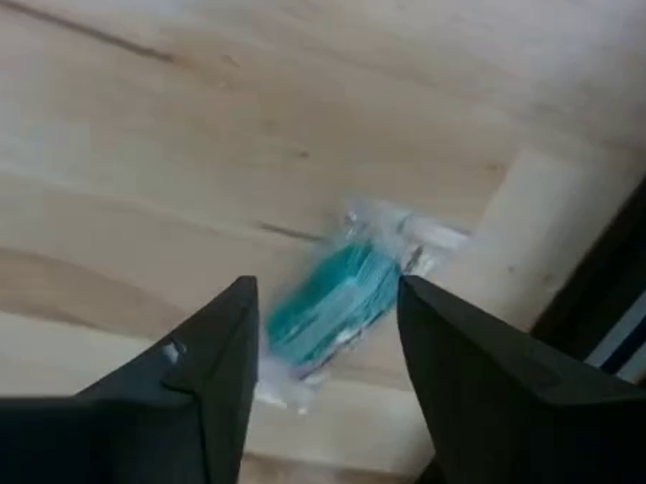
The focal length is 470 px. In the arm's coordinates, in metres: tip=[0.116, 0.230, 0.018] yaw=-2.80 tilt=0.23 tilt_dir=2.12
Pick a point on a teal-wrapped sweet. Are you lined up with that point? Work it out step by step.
Teal-wrapped sweet: at (328, 306)
Where the gripper would land: (330, 232)
Error right in the picture ≈ 0.000 m
Error up in the picture ≈ -0.024 m
Picture right, in the arm's axes = (cos(yaw), sin(yaw)) = (cos(-2.80), sin(-2.80)) = (-0.942, -0.335)
Picture up, in the arm's axes = (-sin(yaw), cos(yaw)) = (0.335, -0.942)
Move = error right × picture right + error up × picture up = 0.000 × (-0.942, -0.335) + (-0.024) × (0.335, -0.942) = (-0.008, 0.023) m
Goal = tip + move = (0.116, 0.230) + (-0.008, 0.023) = (0.108, 0.253) m
Length of the move = √((-0.008)² + 0.023²) = 0.024 m
Lined up (within 0.02 m)? 0.024 ≥ 0.02, so no
